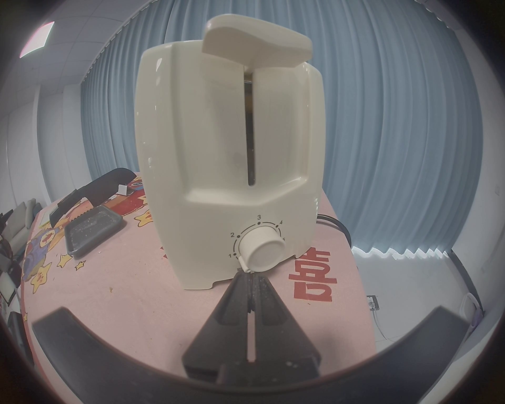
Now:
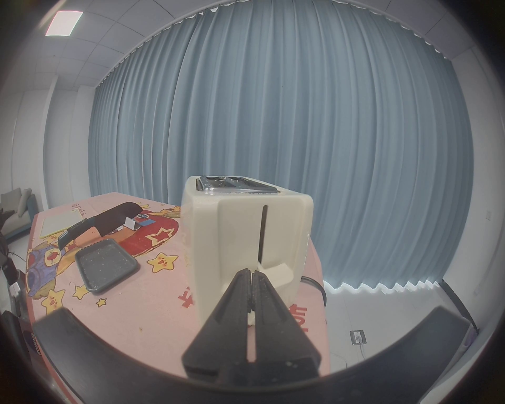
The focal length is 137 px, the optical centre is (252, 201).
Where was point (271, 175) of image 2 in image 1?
hidden
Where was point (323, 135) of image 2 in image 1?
[327, 86]
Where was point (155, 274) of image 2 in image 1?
[140, 228]
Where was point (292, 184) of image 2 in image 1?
hidden
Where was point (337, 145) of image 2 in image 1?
[342, 97]
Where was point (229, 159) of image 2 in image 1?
hidden
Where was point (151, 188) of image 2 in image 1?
hidden
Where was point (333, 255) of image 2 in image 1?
[343, 216]
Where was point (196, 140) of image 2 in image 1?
hidden
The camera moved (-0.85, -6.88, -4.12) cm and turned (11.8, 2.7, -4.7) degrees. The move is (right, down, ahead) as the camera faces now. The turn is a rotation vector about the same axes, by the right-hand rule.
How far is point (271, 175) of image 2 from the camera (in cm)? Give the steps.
Same point in image 1: hidden, so can't triangulate
Estimated depth ≈ 92.2 cm
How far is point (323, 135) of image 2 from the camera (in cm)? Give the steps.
Same point in image 1: (327, 86)
Lens distortion: too large to triangulate
Estimated depth ≈ 75.7 cm
